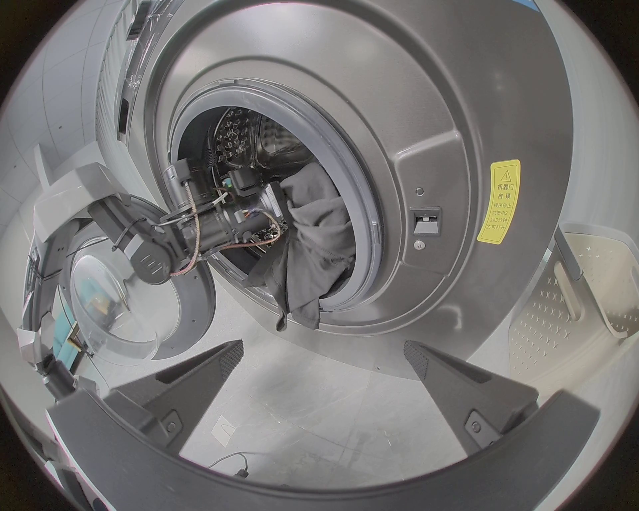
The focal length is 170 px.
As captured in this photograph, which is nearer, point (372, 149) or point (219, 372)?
point (219, 372)

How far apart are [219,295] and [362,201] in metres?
1.119

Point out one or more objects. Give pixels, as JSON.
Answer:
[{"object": "thin cable", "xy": [246, 460]}]

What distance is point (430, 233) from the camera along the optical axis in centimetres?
11.2

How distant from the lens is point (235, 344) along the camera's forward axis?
0.289ft

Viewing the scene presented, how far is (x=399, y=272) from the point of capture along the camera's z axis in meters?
0.151

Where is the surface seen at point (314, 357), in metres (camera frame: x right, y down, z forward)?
(-0.015, 0.335, 0.514)

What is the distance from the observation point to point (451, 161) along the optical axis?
0.075 m

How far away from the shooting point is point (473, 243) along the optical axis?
95 millimetres

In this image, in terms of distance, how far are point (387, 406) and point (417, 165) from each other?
51.9 cm

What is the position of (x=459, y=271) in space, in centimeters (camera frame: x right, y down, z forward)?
(11.3, 1.4, 11.4)

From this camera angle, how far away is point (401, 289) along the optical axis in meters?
0.165

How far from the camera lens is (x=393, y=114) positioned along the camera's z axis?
0.075 m

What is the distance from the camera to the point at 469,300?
0.126m

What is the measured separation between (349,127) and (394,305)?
0.182 metres

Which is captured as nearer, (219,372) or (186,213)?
(219,372)

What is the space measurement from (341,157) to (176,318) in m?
0.473

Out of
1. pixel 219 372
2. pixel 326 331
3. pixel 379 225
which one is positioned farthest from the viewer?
pixel 326 331
